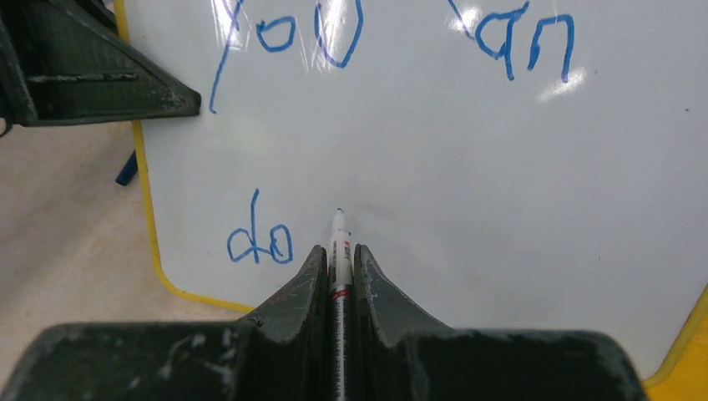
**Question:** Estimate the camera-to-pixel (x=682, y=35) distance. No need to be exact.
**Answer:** 16 cm

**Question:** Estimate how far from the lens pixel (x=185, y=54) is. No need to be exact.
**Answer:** 21 cm

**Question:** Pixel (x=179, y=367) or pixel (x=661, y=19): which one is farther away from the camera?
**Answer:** pixel (x=661, y=19)

